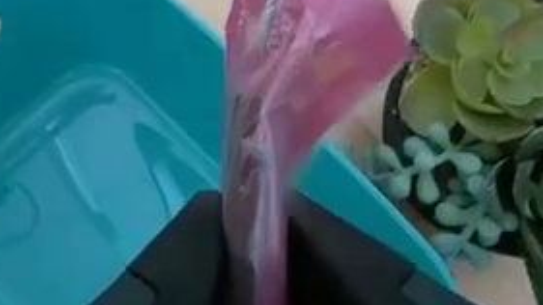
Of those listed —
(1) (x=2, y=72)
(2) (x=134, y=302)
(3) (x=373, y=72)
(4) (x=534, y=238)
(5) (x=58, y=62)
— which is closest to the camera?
(2) (x=134, y=302)

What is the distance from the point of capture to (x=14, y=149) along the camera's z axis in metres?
0.27

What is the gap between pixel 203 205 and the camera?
3.87 inches

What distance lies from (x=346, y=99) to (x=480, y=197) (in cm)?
13.4

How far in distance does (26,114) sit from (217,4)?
0.11m

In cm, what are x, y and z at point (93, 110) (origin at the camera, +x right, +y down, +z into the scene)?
(-8.3, -1.9, 28.2)

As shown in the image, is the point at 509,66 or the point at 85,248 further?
the point at 85,248

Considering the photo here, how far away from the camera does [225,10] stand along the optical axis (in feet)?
1.00

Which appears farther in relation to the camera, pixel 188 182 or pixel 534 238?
pixel 188 182

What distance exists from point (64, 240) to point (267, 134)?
0.641 ft

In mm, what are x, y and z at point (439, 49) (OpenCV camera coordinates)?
(60, -38, 233)

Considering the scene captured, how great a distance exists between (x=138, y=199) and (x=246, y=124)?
0.606 ft

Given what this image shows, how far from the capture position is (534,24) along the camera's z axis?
22.9cm

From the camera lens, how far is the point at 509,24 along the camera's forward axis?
230 mm

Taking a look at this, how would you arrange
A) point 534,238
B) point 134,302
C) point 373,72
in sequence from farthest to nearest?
point 534,238
point 373,72
point 134,302

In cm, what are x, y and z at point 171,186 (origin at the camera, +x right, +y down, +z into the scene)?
(-4.5, 1.5, 27.7)

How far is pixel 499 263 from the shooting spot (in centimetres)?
28.8

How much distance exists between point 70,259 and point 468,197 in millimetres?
161

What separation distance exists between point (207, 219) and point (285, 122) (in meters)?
0.02

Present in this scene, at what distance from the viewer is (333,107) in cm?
10.3

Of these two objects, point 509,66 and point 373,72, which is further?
point 509,66

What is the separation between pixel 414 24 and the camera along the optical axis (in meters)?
0.23

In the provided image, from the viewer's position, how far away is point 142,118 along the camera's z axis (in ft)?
0.93
